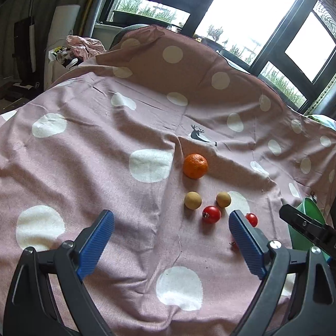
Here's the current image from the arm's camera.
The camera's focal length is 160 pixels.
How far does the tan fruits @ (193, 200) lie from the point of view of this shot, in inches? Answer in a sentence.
The camera sees the tan fruits @ (193, 200) at a depth of 8.9 inches.
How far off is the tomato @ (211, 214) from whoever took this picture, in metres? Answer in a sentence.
The z-distance from the camera to the tomato @ (211, 214) is 0.220 metres.
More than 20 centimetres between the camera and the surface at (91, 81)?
Yes
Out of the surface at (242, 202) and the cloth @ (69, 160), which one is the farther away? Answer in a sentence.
Of the two, the surface at (242, 202) and the cloth @ (69, 160), the farther is the surface at (242, 202).
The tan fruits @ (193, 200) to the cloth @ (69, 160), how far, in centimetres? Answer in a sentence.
The real-world distance between the tan fruits @ (193, 200) and the cloth @ (69, 160) is approximately 18.9 centimetres.
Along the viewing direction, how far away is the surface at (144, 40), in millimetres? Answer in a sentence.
Measured from the camera, the surface at (144, 40) is 406 millimetres away.
